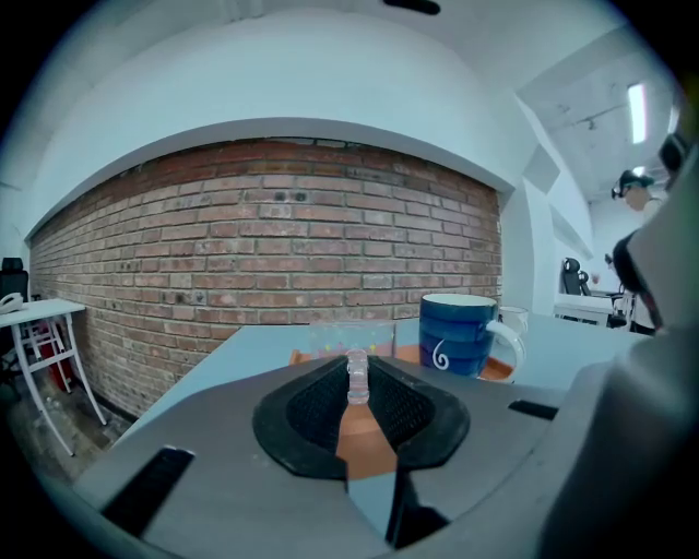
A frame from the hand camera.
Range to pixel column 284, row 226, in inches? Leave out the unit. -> 19.9
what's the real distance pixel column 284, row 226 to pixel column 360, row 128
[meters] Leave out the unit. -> 0.413
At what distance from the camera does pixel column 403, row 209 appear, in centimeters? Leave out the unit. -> 59.5
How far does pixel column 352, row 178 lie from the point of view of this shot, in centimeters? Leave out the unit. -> 54.7
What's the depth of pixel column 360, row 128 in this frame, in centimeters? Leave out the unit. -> 42.7
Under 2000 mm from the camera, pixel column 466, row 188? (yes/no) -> Yes.
